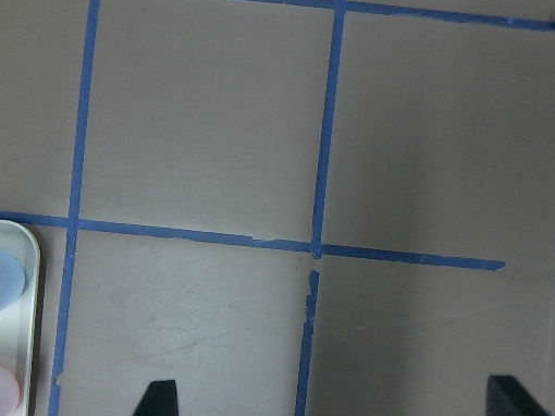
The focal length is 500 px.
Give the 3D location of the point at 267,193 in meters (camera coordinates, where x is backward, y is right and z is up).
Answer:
(-0.492, -0.010, 0.014)

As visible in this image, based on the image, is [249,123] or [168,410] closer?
[168,410]

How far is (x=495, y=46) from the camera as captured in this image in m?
0.485

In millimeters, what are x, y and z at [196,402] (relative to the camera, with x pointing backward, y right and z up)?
(-495, -79, -190)

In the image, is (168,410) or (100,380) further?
(100,380)

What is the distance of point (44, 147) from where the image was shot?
49.8 cm

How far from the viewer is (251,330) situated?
49.3 cm

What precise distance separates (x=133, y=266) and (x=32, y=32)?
0.249 m

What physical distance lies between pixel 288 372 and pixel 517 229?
263 mm

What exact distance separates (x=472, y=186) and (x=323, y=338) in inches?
8.14

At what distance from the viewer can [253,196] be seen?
493 millimetres

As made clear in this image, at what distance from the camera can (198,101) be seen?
494 millimetres

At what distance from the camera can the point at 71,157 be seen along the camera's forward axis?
1.633 feet

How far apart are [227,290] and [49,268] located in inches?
6.92

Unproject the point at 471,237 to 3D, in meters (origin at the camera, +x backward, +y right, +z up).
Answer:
(-0.487, 0.189, -0.029)

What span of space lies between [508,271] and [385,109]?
198mm

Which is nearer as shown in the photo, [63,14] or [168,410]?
[168,410]

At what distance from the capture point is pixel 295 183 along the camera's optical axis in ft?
1.612

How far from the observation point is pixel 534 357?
19.12 inches

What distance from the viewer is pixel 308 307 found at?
1.611ft

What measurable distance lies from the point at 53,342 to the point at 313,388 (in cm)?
25.8
